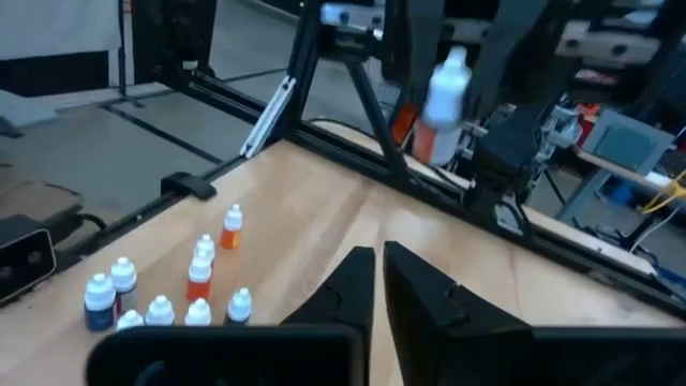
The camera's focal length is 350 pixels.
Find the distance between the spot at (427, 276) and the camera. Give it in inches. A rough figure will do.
3 inches

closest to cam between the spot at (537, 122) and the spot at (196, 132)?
the spot at (537, 122)

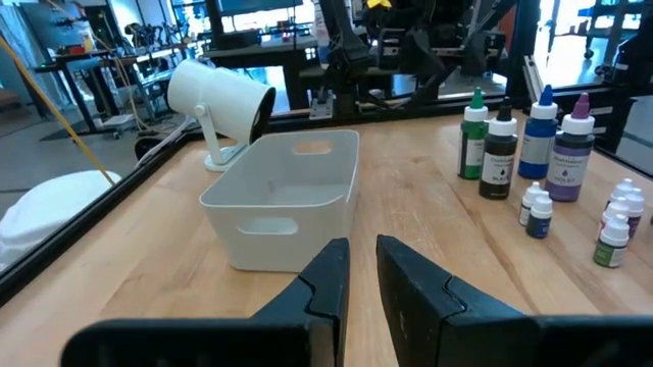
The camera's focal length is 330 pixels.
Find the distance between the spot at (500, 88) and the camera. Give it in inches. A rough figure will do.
31 inches

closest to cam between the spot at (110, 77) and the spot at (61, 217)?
the spot at (61, 217)

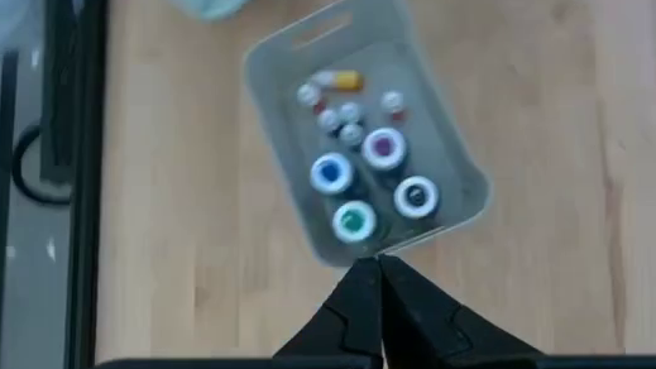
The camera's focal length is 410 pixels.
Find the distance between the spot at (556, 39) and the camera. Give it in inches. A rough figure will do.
14 inches

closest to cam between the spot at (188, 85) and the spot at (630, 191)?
the spot at (630, 191)

